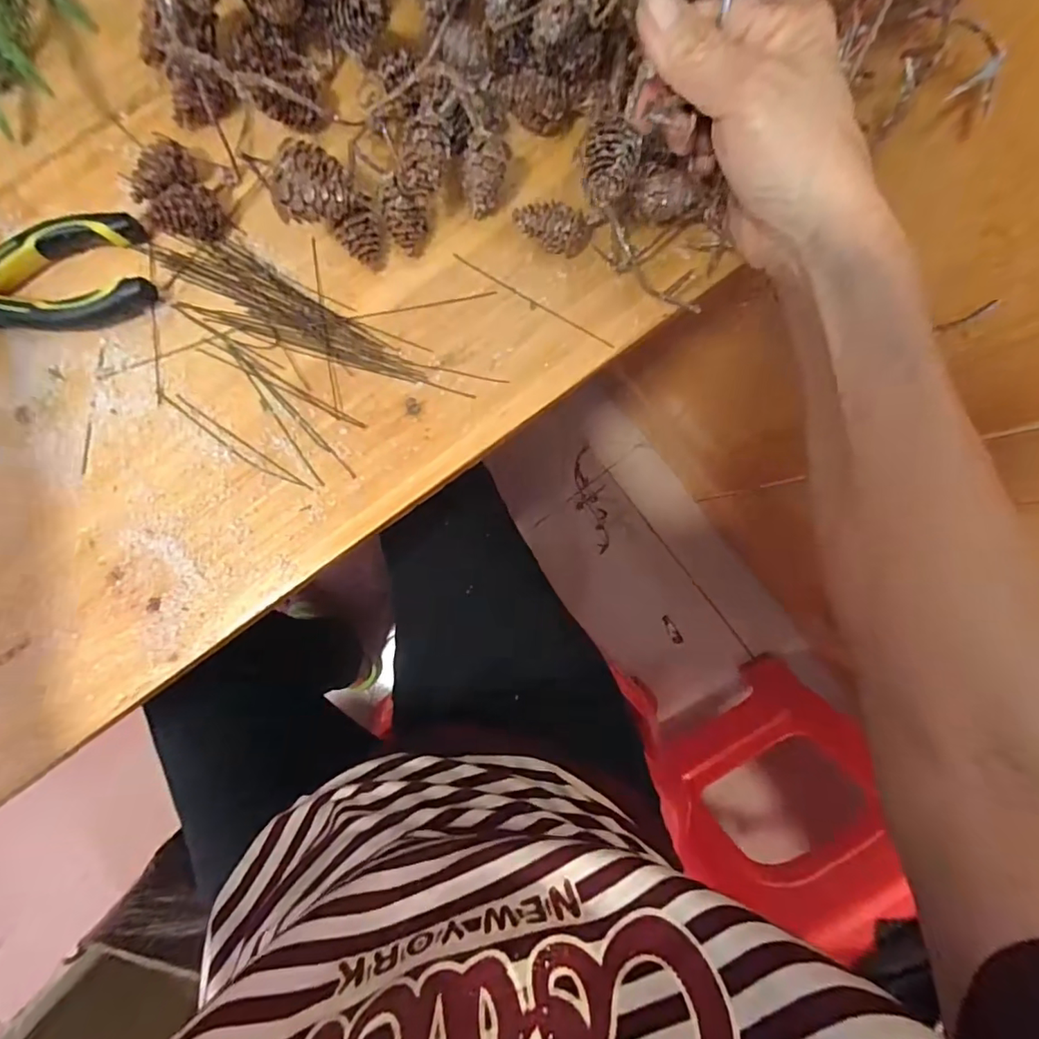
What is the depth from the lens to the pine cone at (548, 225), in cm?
28.2
